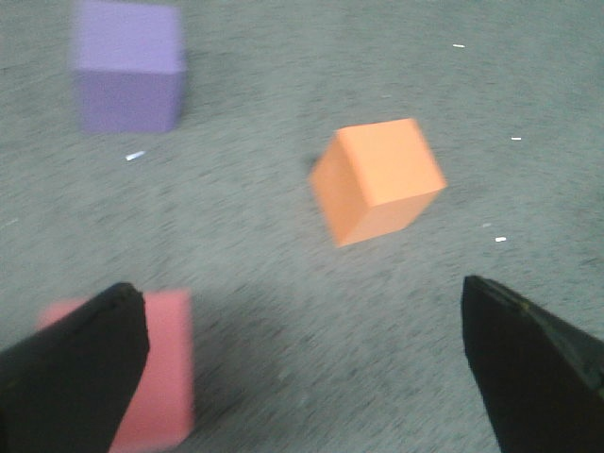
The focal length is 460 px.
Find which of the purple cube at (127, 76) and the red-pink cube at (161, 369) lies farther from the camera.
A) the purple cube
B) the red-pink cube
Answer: A
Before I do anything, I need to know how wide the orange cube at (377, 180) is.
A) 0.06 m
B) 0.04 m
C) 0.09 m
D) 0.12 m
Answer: C
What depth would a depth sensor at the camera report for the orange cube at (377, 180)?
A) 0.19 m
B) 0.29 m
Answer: B
